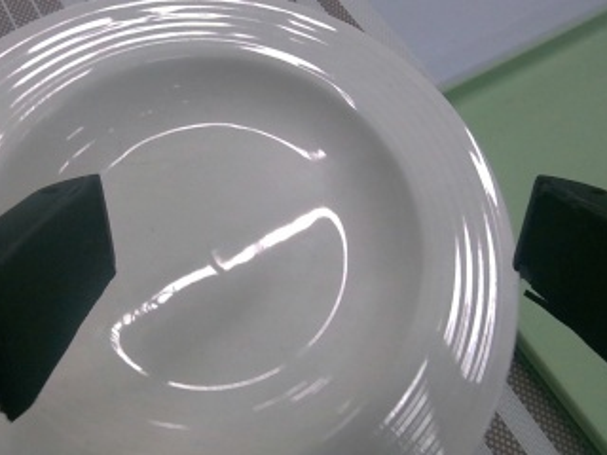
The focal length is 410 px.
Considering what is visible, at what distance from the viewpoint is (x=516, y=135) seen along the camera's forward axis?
214mm

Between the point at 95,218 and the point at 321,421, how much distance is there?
0.095 m

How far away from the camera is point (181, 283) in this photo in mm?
156

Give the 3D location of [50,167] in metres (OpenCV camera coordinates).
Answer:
(-0.098, -0.023, 0.154)

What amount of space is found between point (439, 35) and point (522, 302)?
0.501ft

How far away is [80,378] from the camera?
0.135m

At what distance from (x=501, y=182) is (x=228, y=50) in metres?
0.141

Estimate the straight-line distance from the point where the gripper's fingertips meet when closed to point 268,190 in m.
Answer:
0.070

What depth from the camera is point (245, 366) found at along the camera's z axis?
5.83 inches

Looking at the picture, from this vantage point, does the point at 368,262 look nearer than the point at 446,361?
No

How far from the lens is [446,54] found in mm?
230

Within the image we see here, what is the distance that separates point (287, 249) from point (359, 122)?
2.40 inches

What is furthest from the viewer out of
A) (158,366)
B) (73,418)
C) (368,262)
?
(368,262)

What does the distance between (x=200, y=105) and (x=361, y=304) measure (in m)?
0.108

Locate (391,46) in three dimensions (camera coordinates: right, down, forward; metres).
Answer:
(0.048, -0.099, 0.225)

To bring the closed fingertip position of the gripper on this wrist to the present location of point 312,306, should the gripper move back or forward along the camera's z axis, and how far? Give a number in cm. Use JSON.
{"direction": "forward", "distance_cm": 5.2}

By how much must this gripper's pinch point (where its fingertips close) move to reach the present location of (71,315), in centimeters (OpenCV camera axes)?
(-4.3, 2.1, -3.4)

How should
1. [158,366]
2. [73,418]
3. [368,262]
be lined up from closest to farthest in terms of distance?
1. [73,418]
2. [158,366]
3. [368,262]

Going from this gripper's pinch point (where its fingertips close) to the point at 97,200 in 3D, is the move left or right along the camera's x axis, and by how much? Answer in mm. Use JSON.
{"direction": "left", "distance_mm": 42}

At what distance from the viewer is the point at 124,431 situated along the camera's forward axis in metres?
0.128

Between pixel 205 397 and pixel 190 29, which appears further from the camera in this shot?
pixel 190 29

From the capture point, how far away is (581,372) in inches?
6.72

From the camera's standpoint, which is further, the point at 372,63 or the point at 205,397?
the point at 372,63

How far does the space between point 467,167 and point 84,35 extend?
6.26 inches

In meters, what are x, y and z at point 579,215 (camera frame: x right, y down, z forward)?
(0.050, -0.002, 0.076)

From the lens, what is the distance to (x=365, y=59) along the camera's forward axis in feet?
0.582

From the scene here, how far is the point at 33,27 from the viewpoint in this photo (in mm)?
152
